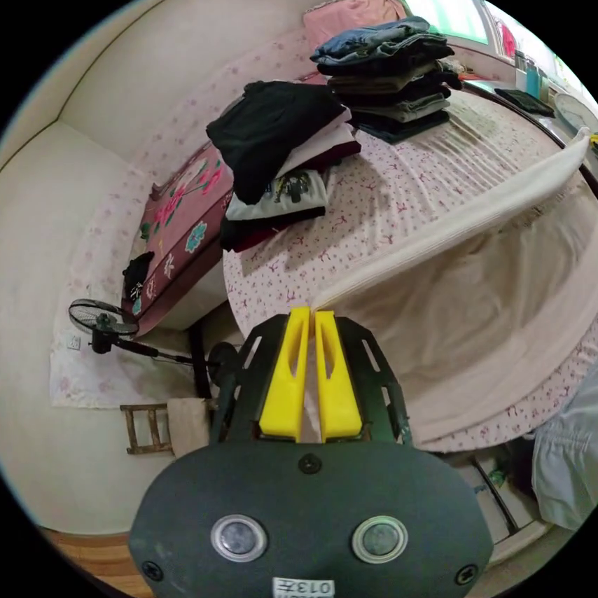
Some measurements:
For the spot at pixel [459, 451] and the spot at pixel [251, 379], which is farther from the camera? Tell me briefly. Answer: That's the spot at pixel [459, 451].
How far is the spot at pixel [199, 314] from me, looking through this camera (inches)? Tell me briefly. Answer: Approximately 48.3 inches.
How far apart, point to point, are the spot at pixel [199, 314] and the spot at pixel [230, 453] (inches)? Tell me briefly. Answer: Around 53.0 inches.
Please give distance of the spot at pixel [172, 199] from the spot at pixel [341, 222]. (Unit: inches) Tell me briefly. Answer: 56.5 inches
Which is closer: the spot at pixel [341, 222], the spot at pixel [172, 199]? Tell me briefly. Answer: Going with the spot at pixel [341, 222].
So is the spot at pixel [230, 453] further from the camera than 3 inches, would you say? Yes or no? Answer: no
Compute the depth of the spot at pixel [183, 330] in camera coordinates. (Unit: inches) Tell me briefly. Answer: That's 53.7 inches.
